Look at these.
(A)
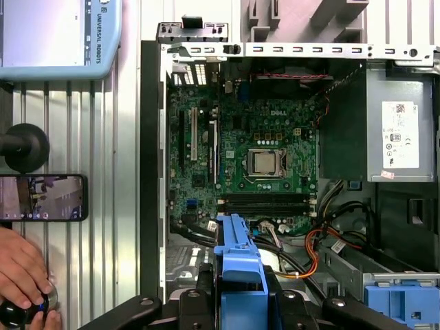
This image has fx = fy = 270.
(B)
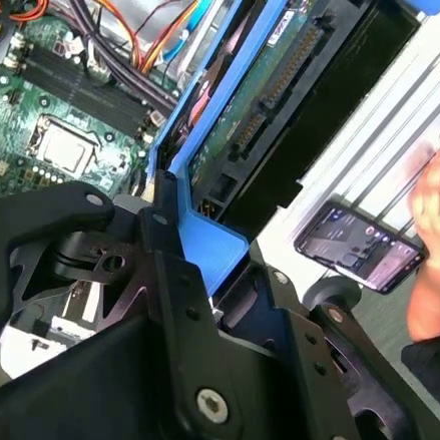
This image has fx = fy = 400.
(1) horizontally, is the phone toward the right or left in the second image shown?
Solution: right
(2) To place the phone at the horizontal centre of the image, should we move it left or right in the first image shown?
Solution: right
